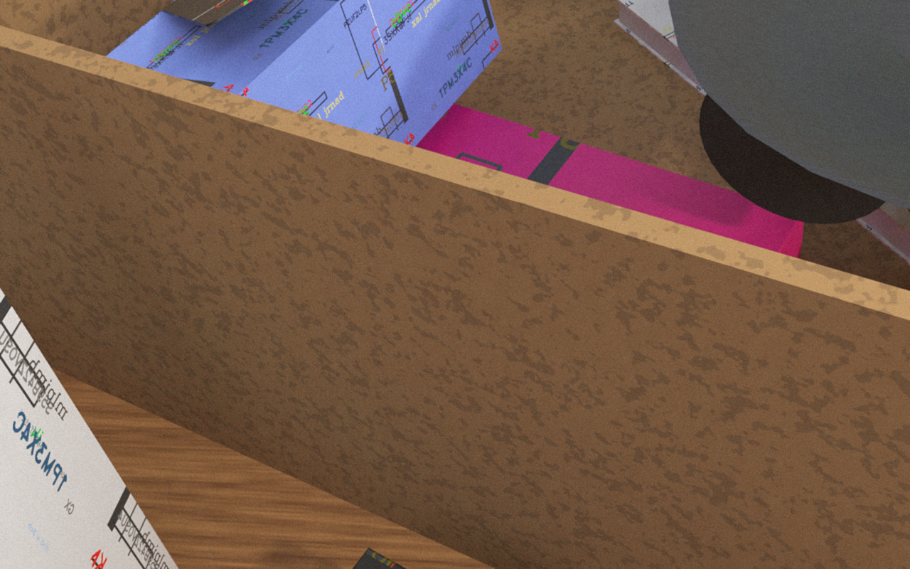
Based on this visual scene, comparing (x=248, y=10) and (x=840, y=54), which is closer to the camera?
(x=840, y=54)

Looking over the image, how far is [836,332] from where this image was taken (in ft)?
0.72

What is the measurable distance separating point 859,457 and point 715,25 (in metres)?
0.14

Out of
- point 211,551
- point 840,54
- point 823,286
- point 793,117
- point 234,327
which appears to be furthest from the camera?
point 211,551

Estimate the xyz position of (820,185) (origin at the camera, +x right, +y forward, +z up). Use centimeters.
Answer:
(10.8, 35.9, 2.9)

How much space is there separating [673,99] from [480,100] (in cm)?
8.1

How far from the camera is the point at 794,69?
1.027ft

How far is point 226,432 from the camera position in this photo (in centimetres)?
41.3

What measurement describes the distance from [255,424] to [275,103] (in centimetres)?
10.3

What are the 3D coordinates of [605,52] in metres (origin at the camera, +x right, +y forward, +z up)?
(0.065, 0.531, 0.100)

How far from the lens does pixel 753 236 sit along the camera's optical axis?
0.40 metres

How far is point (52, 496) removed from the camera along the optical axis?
32.0 centimetres

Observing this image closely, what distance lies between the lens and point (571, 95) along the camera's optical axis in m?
0.52

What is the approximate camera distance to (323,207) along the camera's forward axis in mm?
278

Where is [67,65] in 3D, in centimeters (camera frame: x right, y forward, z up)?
(-9.3, 29.2, 5.2)

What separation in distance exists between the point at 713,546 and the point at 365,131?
185 millimetres

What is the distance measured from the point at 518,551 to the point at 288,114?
15.7 cm

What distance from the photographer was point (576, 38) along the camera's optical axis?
21.27 inches

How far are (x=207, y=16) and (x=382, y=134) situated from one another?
0.08 metres

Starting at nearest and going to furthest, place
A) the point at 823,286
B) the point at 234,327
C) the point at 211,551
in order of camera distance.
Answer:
the point at 823,286 → the point at 234,327 → the point at 211,551

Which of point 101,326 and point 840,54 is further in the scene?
point 101,326

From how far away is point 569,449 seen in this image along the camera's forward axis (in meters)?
0.30
